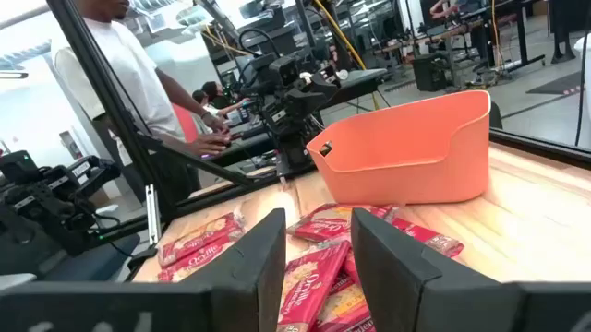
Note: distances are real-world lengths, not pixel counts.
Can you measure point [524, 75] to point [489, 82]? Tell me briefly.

Best guess: 0.38 m.

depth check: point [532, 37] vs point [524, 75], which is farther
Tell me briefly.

I think point [532, 37].

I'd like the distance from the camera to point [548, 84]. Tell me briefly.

I'd estimate 3.12 m.

